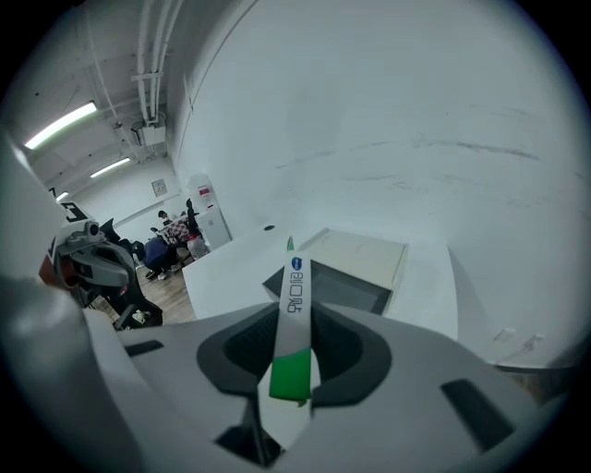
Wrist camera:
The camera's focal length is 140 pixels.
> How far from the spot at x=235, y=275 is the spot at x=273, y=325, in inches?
15.3 in
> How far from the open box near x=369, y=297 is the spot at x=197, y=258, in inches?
93.7 in
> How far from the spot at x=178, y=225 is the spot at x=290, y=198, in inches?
111.3 in
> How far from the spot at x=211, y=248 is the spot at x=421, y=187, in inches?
74.6 in
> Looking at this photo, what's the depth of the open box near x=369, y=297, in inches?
9.6 in
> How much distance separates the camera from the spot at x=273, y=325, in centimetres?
8.6 cm
